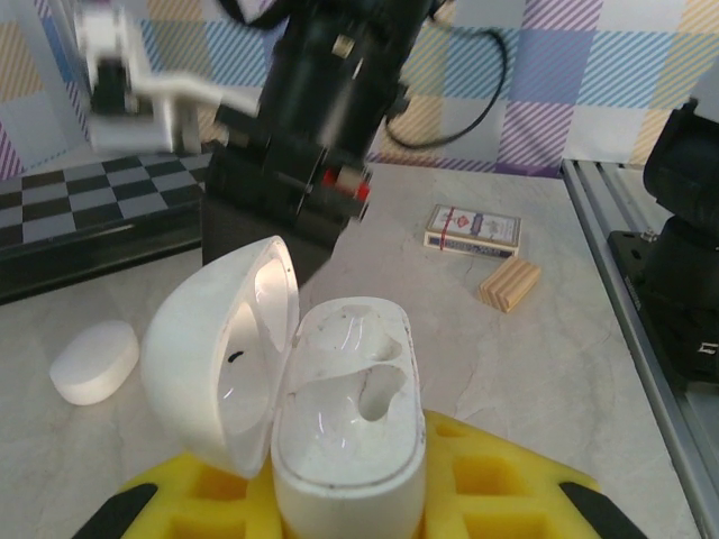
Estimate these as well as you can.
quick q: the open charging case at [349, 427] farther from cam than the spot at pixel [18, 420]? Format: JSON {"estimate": false}
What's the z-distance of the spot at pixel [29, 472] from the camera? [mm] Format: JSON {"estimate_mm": 246}
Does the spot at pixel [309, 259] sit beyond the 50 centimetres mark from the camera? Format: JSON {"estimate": false}
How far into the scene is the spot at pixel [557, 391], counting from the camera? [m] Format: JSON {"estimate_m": 0.291}
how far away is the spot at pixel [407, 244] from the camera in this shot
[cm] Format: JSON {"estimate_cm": 44.1}
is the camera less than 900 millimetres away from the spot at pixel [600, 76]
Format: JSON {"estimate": true}
